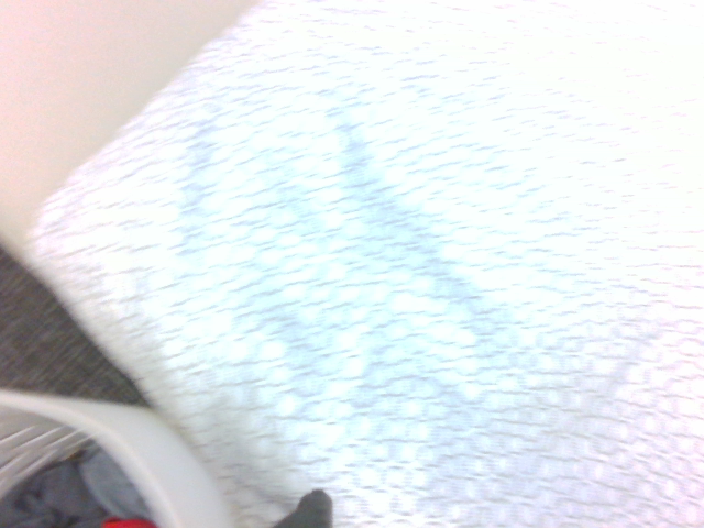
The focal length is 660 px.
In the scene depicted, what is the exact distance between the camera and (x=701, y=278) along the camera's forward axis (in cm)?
29.4

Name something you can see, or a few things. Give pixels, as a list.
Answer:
- bed cover (440, 274)
